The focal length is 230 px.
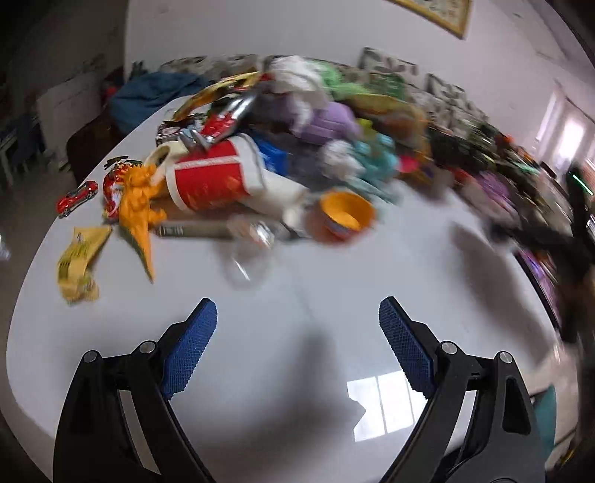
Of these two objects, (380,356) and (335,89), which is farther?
(335,89)

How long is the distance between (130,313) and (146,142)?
0.321 meters

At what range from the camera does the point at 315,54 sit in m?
1.341

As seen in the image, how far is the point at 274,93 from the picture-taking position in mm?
192

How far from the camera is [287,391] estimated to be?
119mm

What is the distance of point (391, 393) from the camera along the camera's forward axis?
12.2cm

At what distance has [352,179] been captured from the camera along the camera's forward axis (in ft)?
0.720

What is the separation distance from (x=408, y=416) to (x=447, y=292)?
0.410 ft

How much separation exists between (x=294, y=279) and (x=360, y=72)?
72.86 inches

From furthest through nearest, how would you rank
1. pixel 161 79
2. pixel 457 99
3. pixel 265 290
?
pixel 457 99, pixel 161 79, pixel 265 290

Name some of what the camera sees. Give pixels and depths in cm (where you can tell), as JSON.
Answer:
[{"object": "orange toy dinosaur", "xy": [139, 207], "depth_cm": 16.1}, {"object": "crumpled yellow wrapper", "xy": [80, 266]}]

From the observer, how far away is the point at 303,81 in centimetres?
17.8

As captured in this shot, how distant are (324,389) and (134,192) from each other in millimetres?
218

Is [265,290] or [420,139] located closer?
[265,290]

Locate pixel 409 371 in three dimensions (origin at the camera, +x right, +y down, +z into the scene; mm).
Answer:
(45, 53, 75)

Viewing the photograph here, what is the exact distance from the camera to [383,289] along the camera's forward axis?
0.585 ft

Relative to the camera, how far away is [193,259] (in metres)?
0.172

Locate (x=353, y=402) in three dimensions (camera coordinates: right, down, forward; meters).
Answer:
(0.035, 0.102, 0.117)
